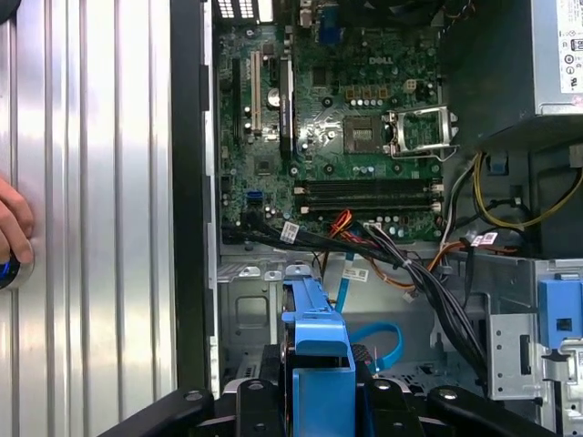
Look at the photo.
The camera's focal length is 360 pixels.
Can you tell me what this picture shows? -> A gripper holds a blue part inside an open desktop computer, with a circuit board, cables and a metal case in view and a hand at the left edge.
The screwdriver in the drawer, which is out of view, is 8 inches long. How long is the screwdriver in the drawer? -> The screwdriver in the drawer is 8 inches long.
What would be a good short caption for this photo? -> Gripper working inside an open desktop computer
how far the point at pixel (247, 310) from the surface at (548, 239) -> 33.5 cm
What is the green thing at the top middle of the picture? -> It is a computer motherboard.
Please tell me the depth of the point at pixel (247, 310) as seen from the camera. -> 40.8 cm
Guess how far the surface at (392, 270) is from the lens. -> 40.9 cm
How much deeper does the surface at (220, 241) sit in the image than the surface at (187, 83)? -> 16.2 cm
